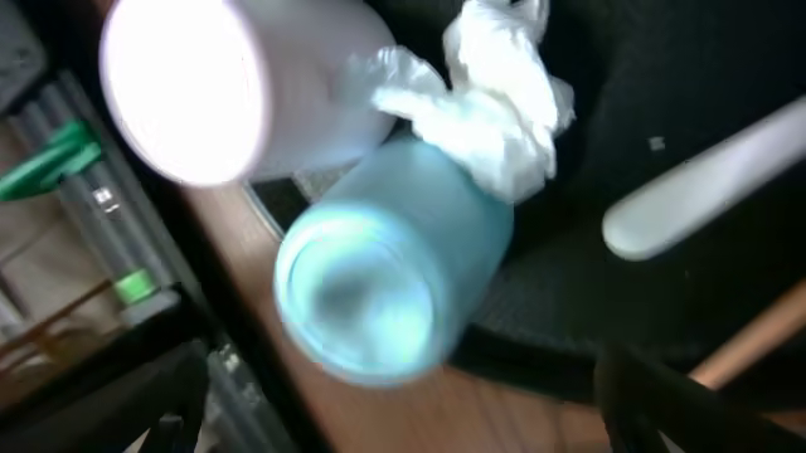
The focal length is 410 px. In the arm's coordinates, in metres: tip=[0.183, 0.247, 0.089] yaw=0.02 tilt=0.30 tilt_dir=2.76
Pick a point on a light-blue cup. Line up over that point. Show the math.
Light-blue cup: pixel (377, 277)
Where the gripper would land: (414, 338)
Gap right in the picture ≈ -0.011 m
Gap up in the picture ≈ 0.016 m
Picture right, in the arm's axes = (cos(yaw), sin(yaw)) = (cos(0.02), sin(0.02)) = (1.000, 0.020)
Picture up, in the arm's axes = (-sin(yaw), cos(yaw)) = (-0.020, 1.000)
Move = gap right · picture right + gap up · picture up = -0.011 · (1.000, 0.020) + 0.016 · (-0.020, 1.000) = (-0.011, 0.016) m
New position = tip + move = (0.183, 0.247) + (-0.011, 0.016) = (0.172, 0.263) m
Length of the move = √((-0.011)² + 0.016²) = 0.019 m
Lined up before moving (within 0.02 m)? 0.019 < 0.02, so yes
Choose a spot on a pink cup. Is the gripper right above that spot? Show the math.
Pink cup: pixel (189, 87)
Where the gripper would land: (414, 338)
Gap right in the picture ≈ -0.062 m
Gap up in the picture ≈ 0.063 m
Picture right, in the arm's axes = (cos(yaw), sin(yaw)) = (cos(0.02), sin(0.02)) = (1.000, 0.020)
Picture up, in the arm's axes = (-sin(yaw), cos(yaw)) = (-0.020, 1.000)
Move = gap right · picture right + gap up · picture up = -0.062 · (1.000, 0.020) + 0.063 · (-0.020, 1.000) = (-0.063, 0.062) m
New position = tip + move = (0.183, 0.247) + (-0.063, 0.062) = (0.120, 0.309) m
Length of the move = √((-0.063)² + 0.062²) = 0.088 m
Lined up (within 0.02 m)? 0.088 ≥ 0.02, so no
